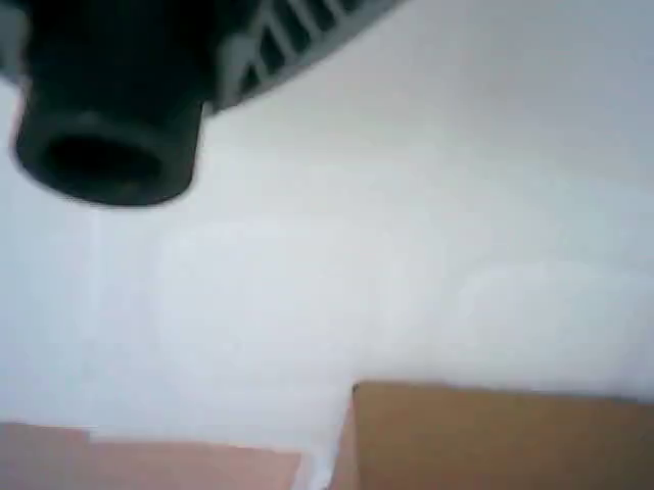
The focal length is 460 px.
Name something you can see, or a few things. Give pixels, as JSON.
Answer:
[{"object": "black sleeve", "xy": [102, 142]}]

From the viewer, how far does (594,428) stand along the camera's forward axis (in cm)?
18.4

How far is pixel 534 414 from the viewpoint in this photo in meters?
0.189

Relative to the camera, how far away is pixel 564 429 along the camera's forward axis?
0.184 meters

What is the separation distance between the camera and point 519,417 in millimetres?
189

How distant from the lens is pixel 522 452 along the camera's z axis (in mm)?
179
